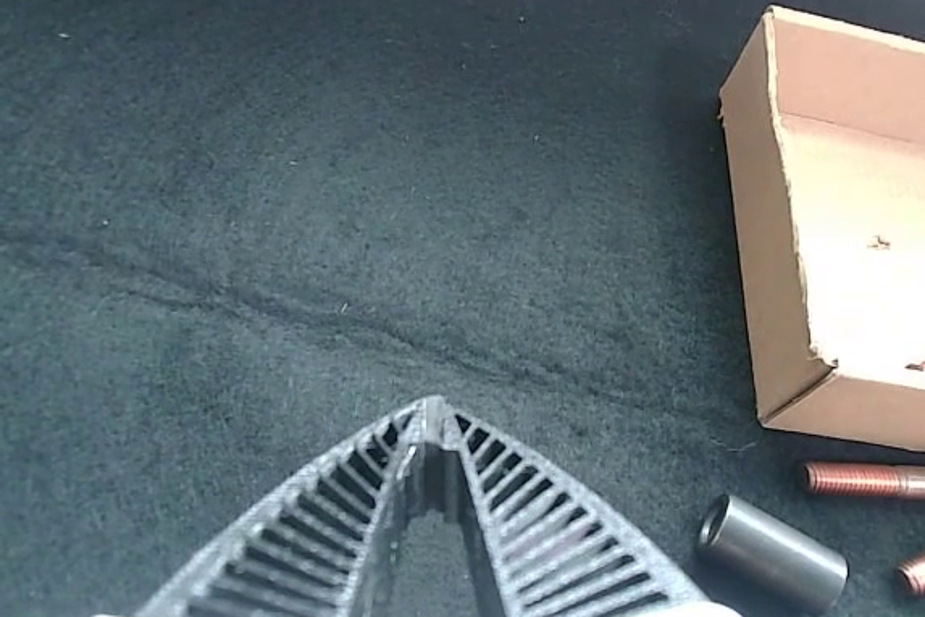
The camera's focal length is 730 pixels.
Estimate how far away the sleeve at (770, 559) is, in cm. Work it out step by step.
Actual span ≈ 1.6 cm
Endpoints: (756, 587), (790, 525)
Span in pixels = sqrt((790 - 756)^2 + (587 - 525)^2) = 71 px
Depth = focal length * actual span / span in pixels = 730 * 1.6 / 71 = 16.5 cm
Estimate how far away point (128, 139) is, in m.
0.202
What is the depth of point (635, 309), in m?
0.213
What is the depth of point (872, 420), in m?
0.196
